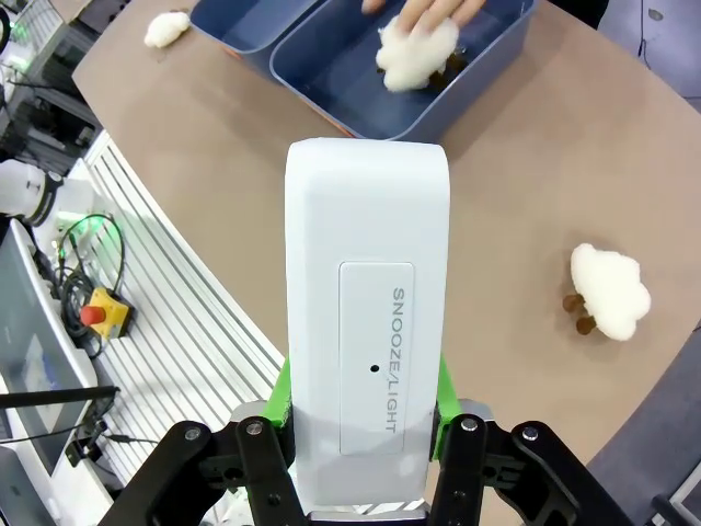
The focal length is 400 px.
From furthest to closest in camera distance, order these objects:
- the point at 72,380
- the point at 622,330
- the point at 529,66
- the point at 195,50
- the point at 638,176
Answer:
the point at 72,380, the point at 195,50, the point at 529,66, the point at 638,176, the point at 622,330

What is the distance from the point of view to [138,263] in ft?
2.404

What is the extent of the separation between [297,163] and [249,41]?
55.6 cm

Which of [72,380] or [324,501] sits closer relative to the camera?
[324,501]

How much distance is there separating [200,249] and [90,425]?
553mm

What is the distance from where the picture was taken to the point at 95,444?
68.4cm

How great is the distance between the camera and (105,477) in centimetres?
70.6

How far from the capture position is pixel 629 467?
1024 millimetres

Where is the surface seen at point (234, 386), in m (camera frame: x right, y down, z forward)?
(-0.199, 0.198, 0.635)

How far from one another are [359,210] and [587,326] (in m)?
0.346

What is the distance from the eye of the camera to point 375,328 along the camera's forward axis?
0.109 m

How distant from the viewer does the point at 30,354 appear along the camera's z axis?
740 millimetres

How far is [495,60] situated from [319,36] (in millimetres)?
212

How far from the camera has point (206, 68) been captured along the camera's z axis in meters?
0.556

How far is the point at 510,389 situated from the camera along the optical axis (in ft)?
1.259

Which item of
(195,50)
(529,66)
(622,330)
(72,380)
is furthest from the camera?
(72,380)

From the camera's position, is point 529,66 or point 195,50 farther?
point 195,50

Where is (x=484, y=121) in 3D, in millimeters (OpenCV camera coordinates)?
(155, -174, 427)

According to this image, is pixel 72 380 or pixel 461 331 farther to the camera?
pixel 72 380

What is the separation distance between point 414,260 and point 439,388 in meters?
0.048

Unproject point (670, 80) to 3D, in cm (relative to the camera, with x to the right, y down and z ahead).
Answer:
(130.0, -77.0, 110.3)

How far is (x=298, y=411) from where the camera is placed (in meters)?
0.117

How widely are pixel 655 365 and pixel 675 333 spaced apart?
0.044 m
